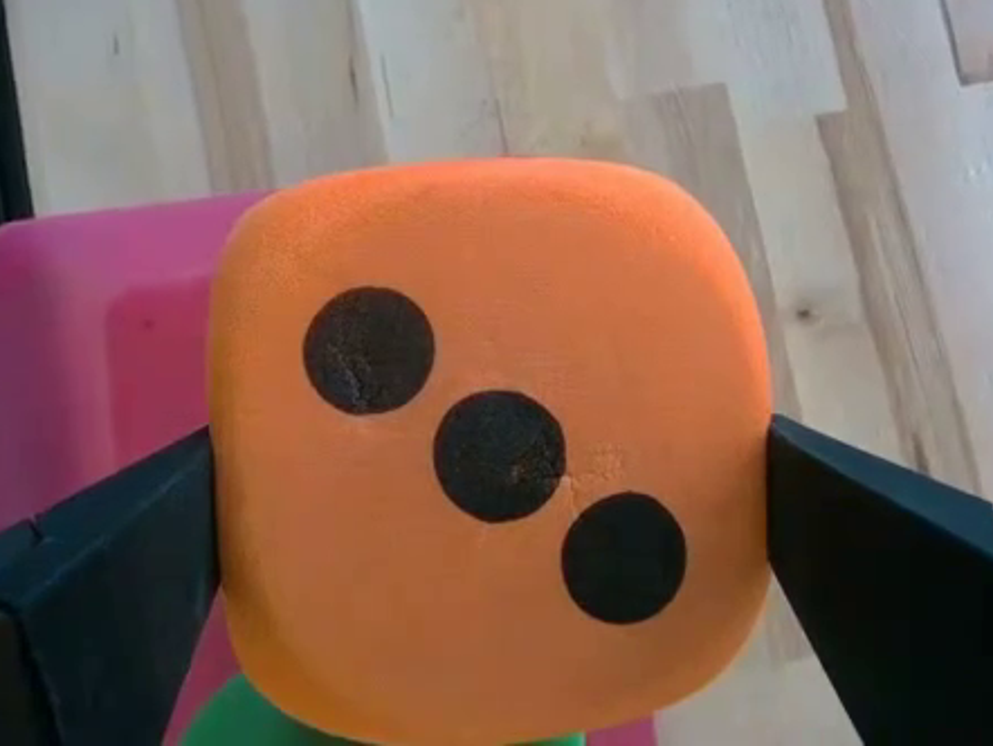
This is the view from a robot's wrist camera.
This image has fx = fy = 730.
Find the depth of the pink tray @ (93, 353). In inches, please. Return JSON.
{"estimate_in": 10.7}
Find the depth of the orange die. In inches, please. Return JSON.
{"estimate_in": 3.7}
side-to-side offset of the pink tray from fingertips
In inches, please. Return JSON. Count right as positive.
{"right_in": -5.5}
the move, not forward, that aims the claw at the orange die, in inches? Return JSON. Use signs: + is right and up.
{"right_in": -0.2, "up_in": 0.4}
